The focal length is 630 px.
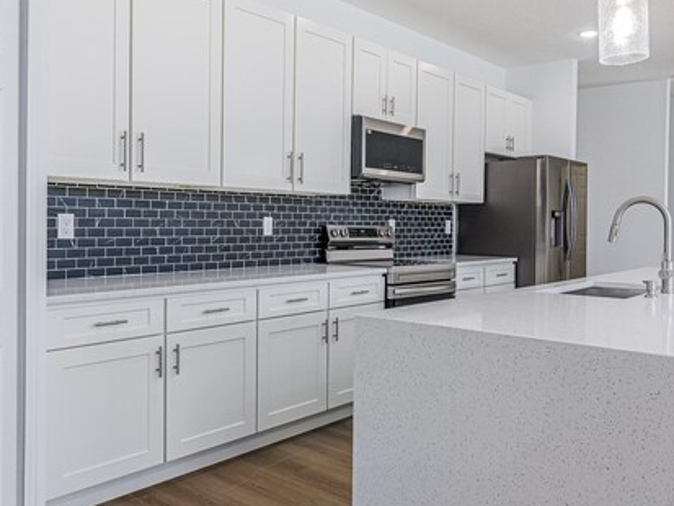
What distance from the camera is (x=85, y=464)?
8.12ft

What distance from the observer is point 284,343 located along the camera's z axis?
3.20 metres

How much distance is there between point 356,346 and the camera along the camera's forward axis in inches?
76.5

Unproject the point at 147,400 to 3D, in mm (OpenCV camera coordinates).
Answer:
(-775, 605, 2653)

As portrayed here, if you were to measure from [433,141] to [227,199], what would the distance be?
68.3 inches

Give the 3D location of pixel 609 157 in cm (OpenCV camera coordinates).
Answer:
(290, -102, 648)

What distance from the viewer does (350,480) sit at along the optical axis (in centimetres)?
281

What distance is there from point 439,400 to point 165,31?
2.10 meters

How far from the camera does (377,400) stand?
1888 mm

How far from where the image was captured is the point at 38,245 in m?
2.07

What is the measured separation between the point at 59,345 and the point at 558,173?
4030 mm

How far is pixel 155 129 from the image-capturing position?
9.36 feet

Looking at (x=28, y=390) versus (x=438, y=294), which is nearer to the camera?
(x=28, y=390)

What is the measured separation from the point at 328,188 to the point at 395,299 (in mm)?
781

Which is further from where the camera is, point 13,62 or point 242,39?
point 242,39

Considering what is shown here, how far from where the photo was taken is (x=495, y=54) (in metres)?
5.33

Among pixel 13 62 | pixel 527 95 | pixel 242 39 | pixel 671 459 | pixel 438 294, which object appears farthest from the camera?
pixel 527 95

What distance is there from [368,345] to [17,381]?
1099 mm

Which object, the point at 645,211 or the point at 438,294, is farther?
the point at 645,211

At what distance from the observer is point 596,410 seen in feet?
4.87

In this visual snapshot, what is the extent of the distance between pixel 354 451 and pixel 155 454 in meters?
1.11

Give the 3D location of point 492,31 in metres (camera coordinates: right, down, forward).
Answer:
(1.19, -1.69, 4.66)

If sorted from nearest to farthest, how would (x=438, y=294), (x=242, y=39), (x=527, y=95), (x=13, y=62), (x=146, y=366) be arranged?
1. (x=13, y=62)
2. (x=146, y=366)
3. (x=242, y=39)
4. (x=438, y=294)
5. (x=527, y=95)
